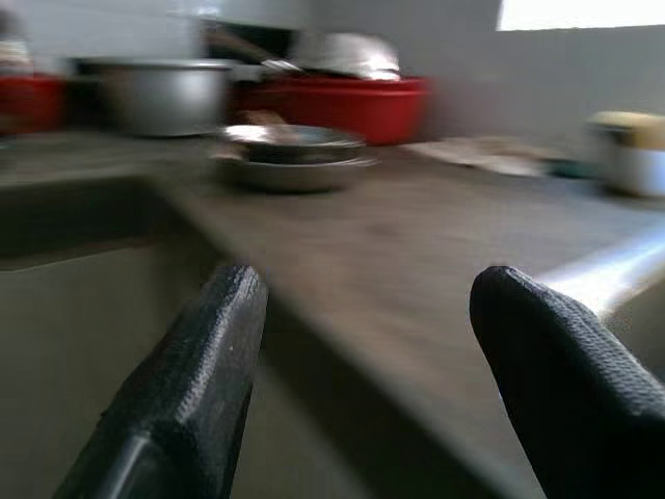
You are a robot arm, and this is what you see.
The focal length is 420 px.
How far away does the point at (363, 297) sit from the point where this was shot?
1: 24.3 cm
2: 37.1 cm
1
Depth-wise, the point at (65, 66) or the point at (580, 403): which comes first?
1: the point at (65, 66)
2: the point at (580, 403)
2
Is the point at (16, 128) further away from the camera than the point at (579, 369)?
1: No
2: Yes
2
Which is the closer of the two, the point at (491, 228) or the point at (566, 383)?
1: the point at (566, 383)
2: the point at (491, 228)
1
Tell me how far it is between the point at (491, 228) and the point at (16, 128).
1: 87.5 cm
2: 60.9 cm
1
